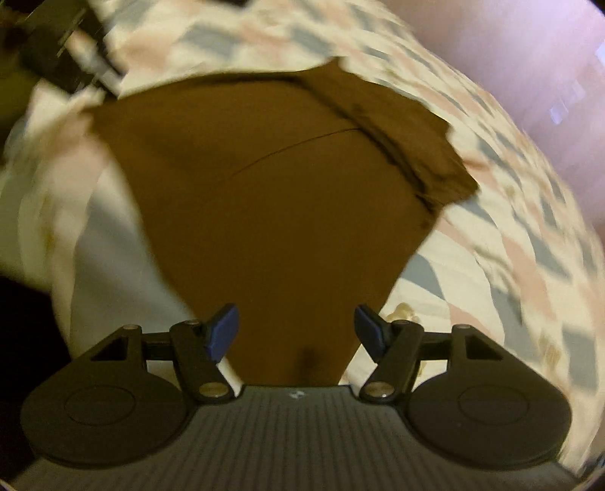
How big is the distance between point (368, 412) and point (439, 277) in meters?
0.293

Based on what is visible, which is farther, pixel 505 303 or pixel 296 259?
pixel 505 303

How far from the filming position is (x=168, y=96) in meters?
0.303

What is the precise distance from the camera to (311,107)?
0.387 meters

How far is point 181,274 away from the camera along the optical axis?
21.1 cm

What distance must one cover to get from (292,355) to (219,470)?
7.11 inches

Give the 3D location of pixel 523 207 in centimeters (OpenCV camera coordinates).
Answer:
(52.3, -9.0, 50.8)

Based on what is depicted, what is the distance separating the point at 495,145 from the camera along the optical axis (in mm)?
598

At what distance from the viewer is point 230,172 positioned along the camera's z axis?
0.907 feet

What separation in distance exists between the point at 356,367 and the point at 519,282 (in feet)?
1.178

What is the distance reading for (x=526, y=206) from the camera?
0.517 m

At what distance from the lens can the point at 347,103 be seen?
0.419 meters

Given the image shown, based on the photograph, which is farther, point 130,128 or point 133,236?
point 130,128

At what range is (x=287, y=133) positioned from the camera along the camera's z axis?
334 mm

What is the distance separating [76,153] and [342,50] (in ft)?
2.074

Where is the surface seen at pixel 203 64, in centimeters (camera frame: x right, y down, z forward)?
(-16.9, -30.8, 38.2)

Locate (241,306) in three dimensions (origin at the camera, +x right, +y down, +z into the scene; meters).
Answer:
(-0.048, 0.049, 0.216)

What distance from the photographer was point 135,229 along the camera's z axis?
213 millimetres

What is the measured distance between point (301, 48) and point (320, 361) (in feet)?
2.016

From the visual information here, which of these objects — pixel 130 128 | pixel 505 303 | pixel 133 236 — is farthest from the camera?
pixel 505 303

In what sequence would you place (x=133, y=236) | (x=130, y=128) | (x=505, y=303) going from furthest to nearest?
(x=505, y=303) → (x=130, y=128) → (x=133, y=236)

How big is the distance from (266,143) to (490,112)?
0.932 m

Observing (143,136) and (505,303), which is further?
(505,303)
